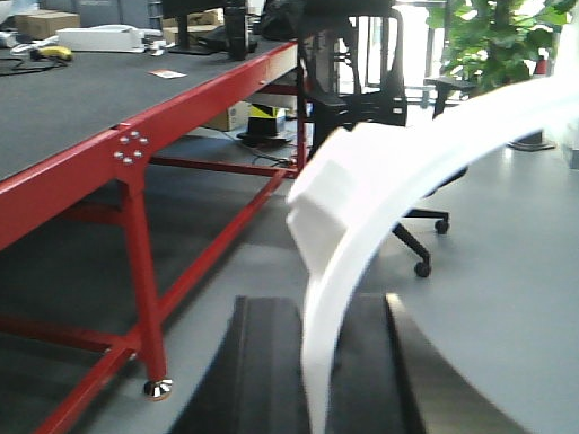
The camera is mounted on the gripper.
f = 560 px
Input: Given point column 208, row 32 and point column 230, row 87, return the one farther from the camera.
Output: Point column 208, row 32
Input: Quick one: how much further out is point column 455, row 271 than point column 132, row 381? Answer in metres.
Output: ~0.45 meters
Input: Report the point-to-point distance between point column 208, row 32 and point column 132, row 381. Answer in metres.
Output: ~1.36 meters
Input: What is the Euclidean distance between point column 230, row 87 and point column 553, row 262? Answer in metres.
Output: ~1.38 meters
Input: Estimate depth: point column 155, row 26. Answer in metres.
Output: ~2.29 meters
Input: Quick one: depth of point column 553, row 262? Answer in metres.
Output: ~2.12 meters
